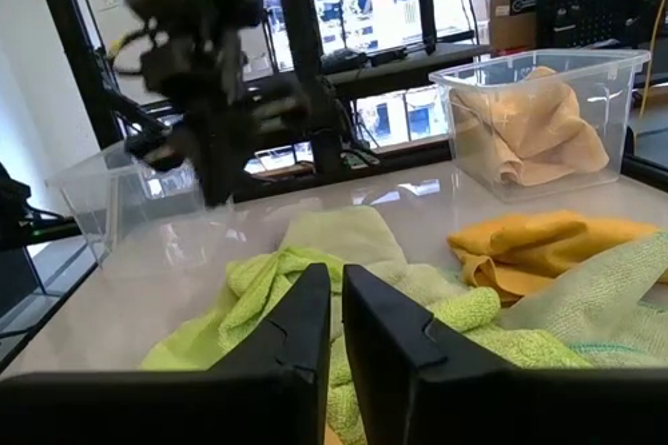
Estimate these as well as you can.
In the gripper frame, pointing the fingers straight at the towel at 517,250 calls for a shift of 175mm to the right and 105mm down.
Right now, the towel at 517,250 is 310mm from the gripper tips.
